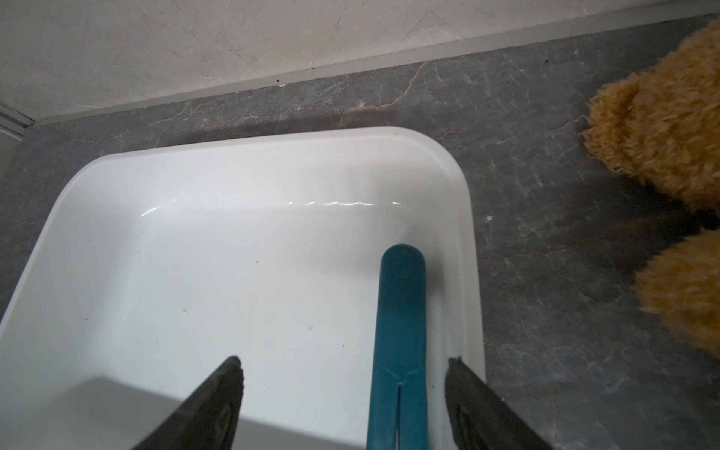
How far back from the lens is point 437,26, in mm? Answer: 251 millimeters
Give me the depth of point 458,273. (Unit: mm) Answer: 127 millimeters
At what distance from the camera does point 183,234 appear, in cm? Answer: 25.9 centimeters
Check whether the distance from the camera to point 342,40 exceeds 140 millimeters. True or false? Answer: true
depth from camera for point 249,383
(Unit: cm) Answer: 20.3 centimeters
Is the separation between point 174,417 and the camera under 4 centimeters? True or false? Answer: false
